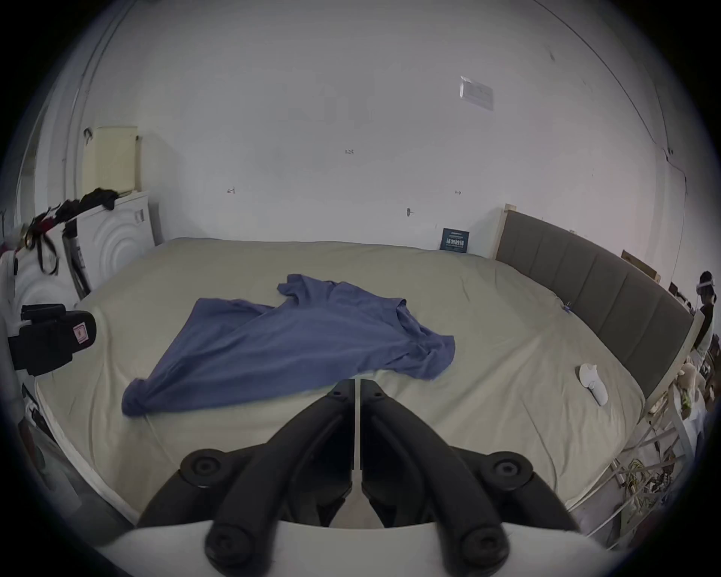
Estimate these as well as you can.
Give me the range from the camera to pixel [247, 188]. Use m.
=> 0.955
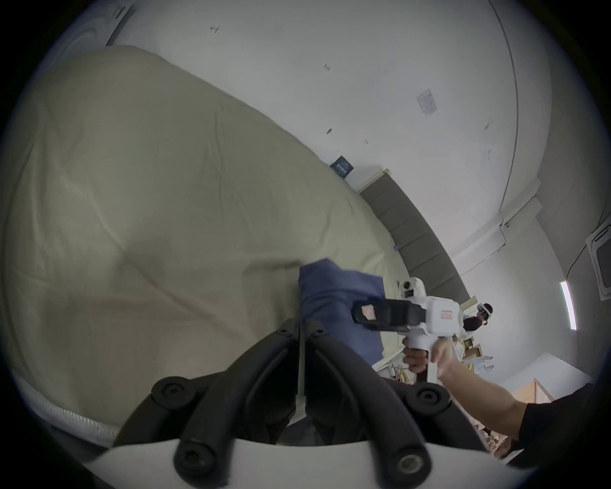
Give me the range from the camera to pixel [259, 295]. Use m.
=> 0.209
